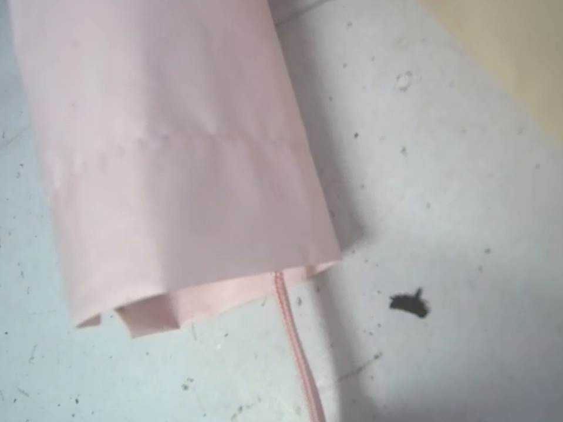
What is the depth value of point (x=443, y=285)?
Answer: ~8.7 centimetres
Please compute the straight-line distance between point (x=476, y=304) and point (x=471, y=149).
Answer: ~3.2 centimetres
How much is the distance from point (x=479, y=167) to point (x=403, y=417)?
Answer: ~5.7 centimetres
Need depth of point (x=479, y=167) from the camera.
Answer: ~8.6 centimetres
